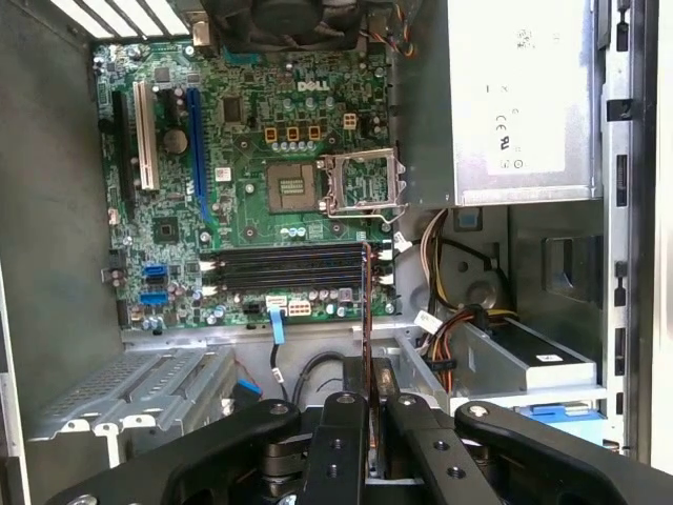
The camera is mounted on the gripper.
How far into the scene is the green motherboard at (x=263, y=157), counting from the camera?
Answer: 35.6 cm
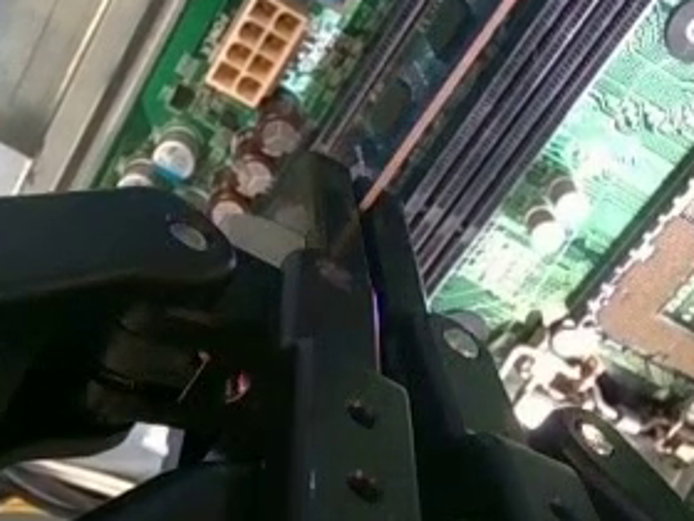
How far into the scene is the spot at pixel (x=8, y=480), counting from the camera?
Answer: 22.0 cm
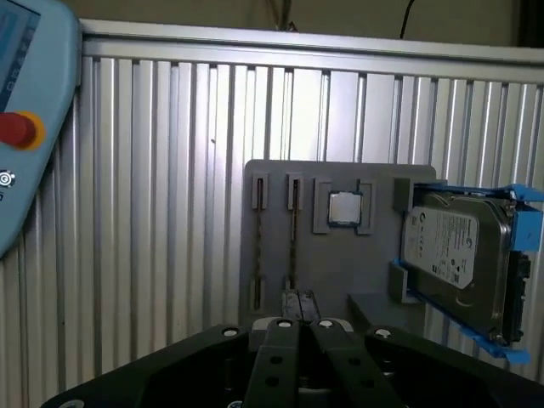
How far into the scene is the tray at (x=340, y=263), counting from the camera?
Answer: 36.6 cm
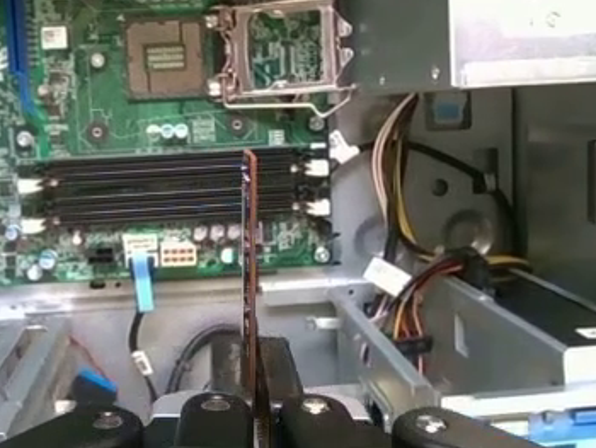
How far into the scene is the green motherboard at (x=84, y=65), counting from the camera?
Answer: 34.1 cm
